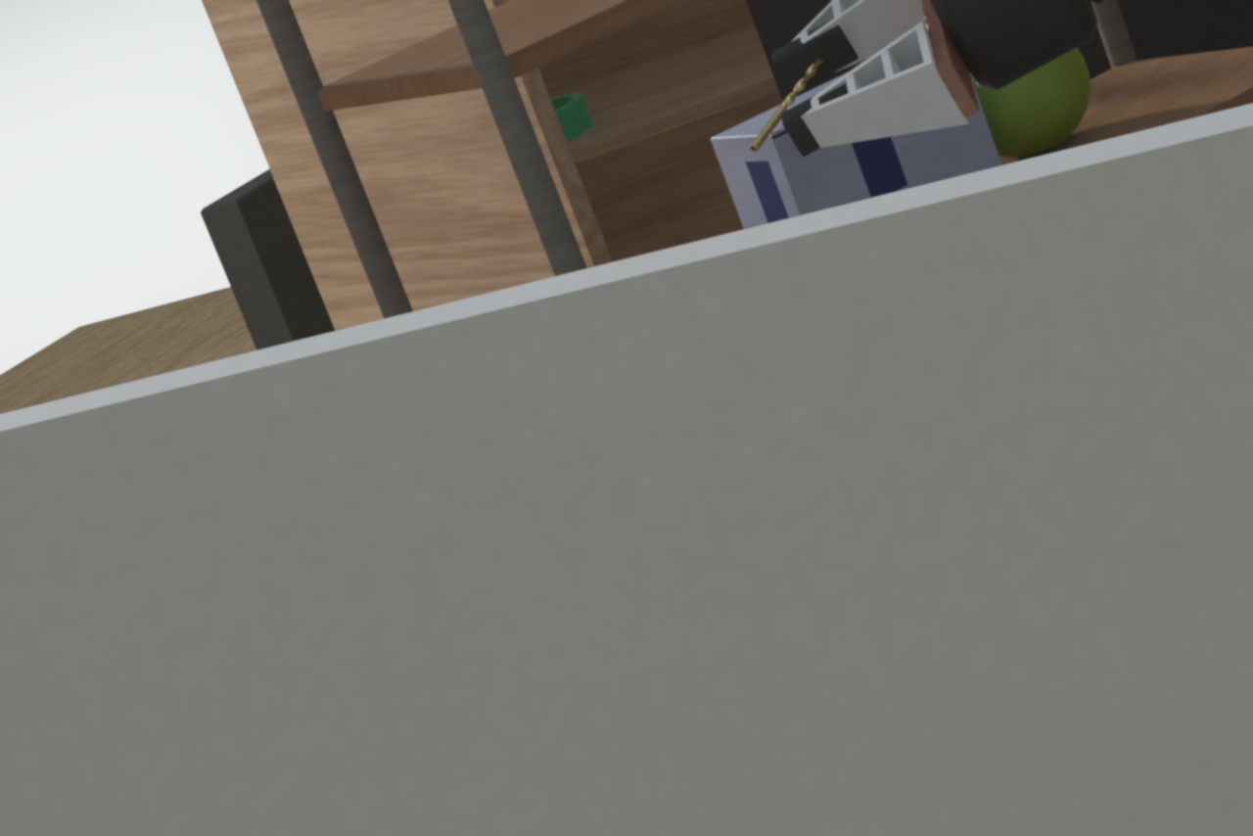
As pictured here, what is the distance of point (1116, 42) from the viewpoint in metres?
1.894

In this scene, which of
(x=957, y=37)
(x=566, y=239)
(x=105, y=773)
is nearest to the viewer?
(x=105, y=773)

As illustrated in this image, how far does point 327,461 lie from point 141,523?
66 millimetres

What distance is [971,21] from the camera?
3.855 ft

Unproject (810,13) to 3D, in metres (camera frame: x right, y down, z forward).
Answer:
(0.114, -0.250, 2.075)

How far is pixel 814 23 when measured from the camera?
1.251m

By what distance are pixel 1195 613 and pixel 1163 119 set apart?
3.307 feet

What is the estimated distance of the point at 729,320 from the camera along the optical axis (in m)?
0.771

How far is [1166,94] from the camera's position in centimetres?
177.8

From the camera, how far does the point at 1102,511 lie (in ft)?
2.445

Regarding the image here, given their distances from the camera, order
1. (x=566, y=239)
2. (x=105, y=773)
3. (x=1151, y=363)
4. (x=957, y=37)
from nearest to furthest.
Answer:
(x=1151, y=363)
(x=105, y=773)
(x=957, y=37)
(x=566, y=239)

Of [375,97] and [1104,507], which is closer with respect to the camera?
[1104,507]

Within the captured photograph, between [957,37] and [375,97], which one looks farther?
[375,97]

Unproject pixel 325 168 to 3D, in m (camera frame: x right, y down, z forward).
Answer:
(-0.147, -0.122, 1.637)

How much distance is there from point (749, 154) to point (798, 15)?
0.419 metres

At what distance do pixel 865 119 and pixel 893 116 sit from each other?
0.036 ft

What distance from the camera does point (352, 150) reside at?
2360 mm

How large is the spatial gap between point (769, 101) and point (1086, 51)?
767 mm

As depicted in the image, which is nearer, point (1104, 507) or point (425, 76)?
point (1104, 507)

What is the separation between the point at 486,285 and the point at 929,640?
4.999ft

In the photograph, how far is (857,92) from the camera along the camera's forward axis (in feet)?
3.867

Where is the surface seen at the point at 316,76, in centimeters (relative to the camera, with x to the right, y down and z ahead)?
(-15.0, -16.5, 162.7)

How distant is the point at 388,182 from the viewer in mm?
2338
